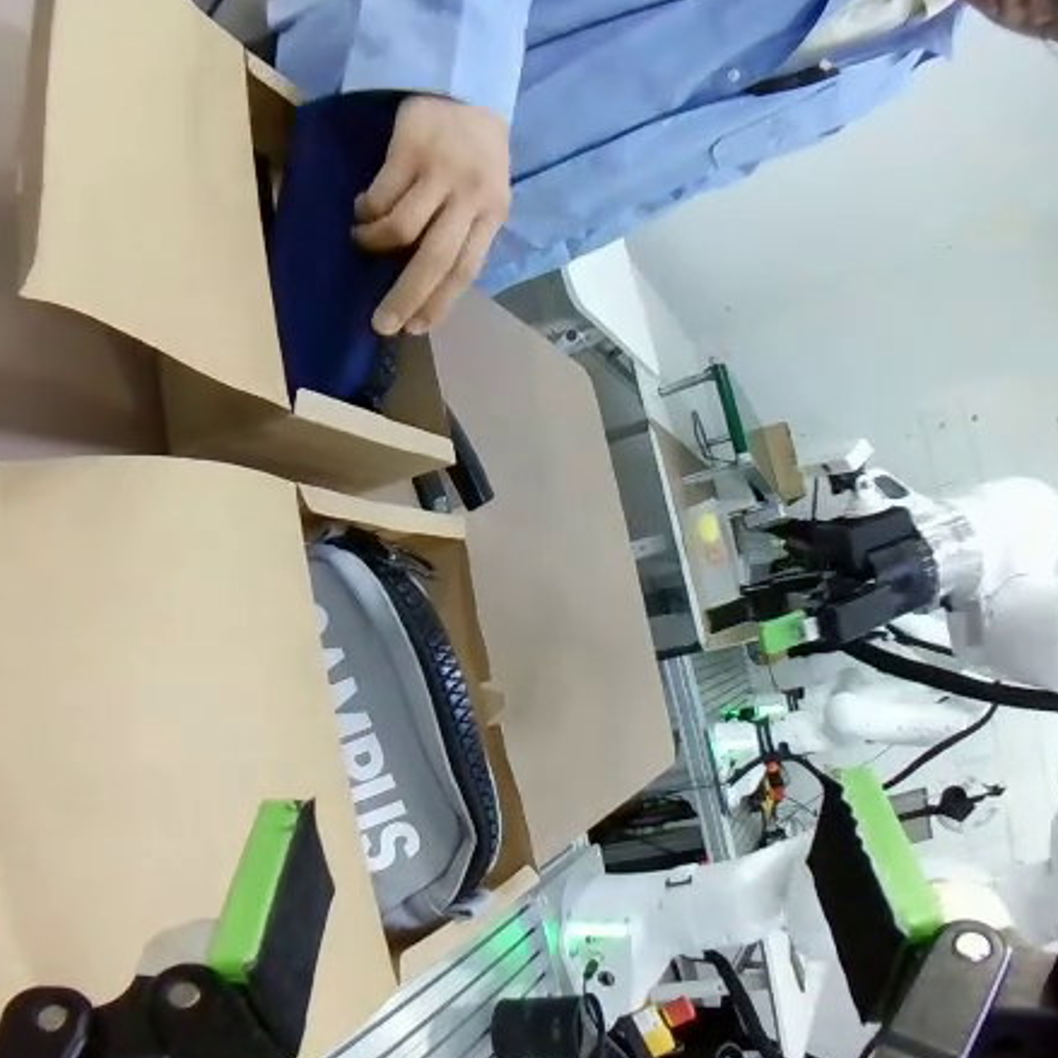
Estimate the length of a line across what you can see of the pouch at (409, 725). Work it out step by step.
Actual size ~ 20.6 cm
Opposite edges: (369, 536), (450, 915)
Size in the image = sqrt((450 - 369)**2 + (915 - 536)**2) = 388 px
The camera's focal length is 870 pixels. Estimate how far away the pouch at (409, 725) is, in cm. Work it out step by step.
Distance from the camera = focal length * actual size / size in the image = 870 * 20.6 / 388 = 46.2 cm
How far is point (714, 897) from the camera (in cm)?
98.0
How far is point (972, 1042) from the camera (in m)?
0.077
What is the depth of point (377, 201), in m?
0.430
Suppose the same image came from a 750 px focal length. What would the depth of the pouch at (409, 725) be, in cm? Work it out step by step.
Distance from the camera = focal length * actual size / size in the image = 750 * 20.6 / 388 = 39.8 cm
